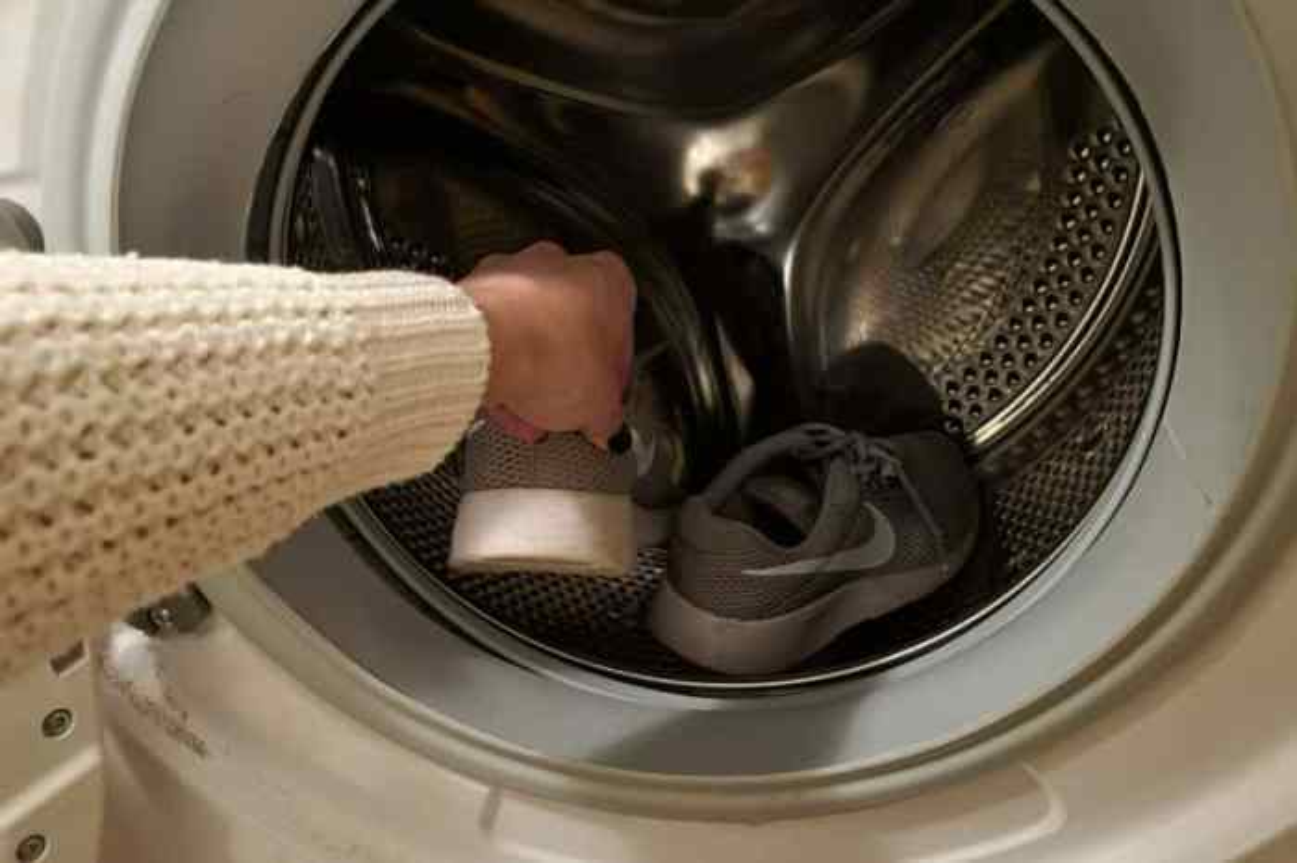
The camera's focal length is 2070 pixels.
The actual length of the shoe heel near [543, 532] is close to 3.5 inches.
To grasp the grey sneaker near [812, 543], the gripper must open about 4.5 inches.
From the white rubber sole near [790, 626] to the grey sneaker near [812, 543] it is 1.9 inches.
